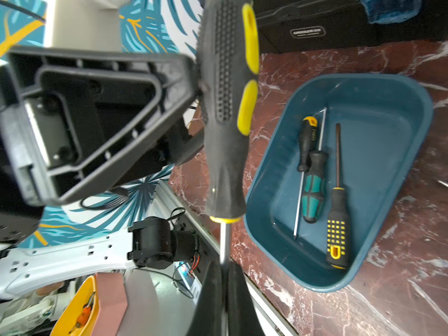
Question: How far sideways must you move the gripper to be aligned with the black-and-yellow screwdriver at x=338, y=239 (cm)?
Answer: 13.6 to the right

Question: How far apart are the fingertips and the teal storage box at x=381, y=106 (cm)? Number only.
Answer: 28.2

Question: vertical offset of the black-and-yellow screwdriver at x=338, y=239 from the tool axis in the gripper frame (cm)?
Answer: 9.5 down

